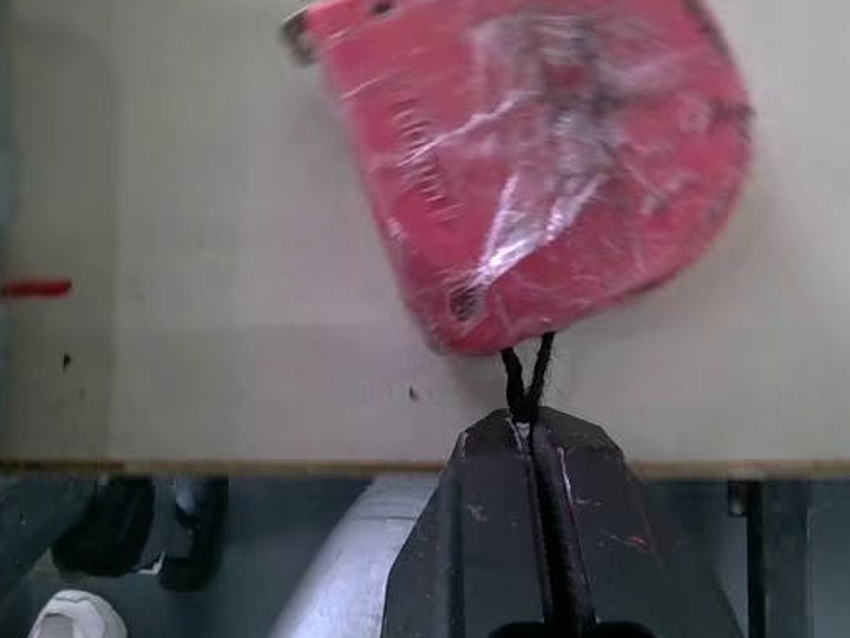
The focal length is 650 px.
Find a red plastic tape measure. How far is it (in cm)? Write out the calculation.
Pixel: (548, 150)
Opposite edges: (367, 197), (722, 39)
Apparent size = √((722 - 367)² + (197 - 39)²) = 389 px
Physical size ≈ 5.7 cm
Distance = focal length · physical size / apparent size = 650 · 5.7 / 389 = 9.5 cm
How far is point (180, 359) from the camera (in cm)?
10.2
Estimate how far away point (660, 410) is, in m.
0.104
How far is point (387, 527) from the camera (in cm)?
25.7
